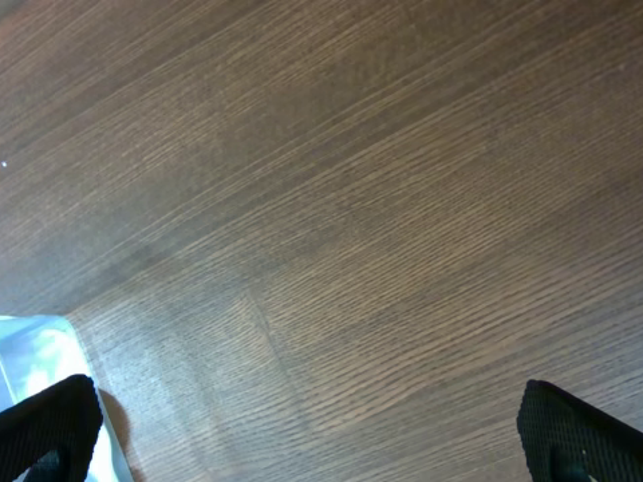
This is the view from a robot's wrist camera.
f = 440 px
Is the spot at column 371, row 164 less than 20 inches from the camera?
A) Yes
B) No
A
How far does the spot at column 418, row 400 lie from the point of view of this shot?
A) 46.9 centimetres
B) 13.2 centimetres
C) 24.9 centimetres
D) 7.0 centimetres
C
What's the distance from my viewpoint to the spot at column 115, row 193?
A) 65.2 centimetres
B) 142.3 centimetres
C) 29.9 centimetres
C
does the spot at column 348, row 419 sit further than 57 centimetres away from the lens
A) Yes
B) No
B
